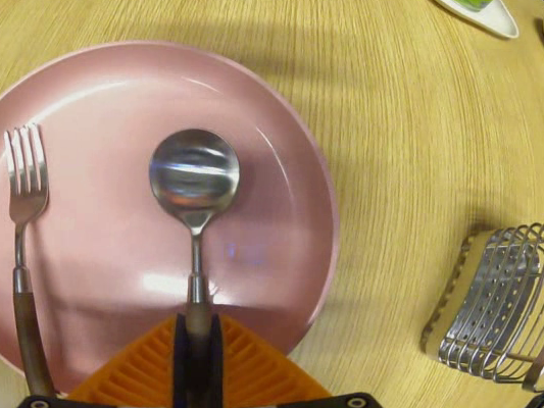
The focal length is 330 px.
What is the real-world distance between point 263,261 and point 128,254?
6.9cm

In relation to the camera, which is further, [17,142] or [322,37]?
[322,37]

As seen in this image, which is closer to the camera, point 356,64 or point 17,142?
point 17,142

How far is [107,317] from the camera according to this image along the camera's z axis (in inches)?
5.92

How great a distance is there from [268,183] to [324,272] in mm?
58

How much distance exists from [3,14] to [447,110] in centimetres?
36.9

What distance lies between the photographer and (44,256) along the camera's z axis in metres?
0.15

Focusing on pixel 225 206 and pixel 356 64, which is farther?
pixel 356 64

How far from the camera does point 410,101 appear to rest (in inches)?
8.12

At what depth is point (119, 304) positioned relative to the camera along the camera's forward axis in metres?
0.15

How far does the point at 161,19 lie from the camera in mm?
189

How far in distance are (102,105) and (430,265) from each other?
0.736ft

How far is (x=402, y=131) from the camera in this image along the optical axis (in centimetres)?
20.1

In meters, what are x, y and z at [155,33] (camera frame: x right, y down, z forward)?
(-0.072, -0.132, 0.186)

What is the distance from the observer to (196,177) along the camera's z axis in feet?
0.50

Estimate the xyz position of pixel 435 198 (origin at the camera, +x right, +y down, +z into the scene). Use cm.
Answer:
(10.7, -0.3, 19.9)

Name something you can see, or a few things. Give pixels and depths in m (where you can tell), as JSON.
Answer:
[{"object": "plate", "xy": [109, 81], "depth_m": 0.160}, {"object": "wire cutlery holder", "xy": [523, 300]}, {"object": "spoon", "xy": [194, 177], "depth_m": 0.152}, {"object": "fork", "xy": [26, 213], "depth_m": 0.145}]

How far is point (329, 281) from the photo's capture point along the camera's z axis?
14.7 centimetres
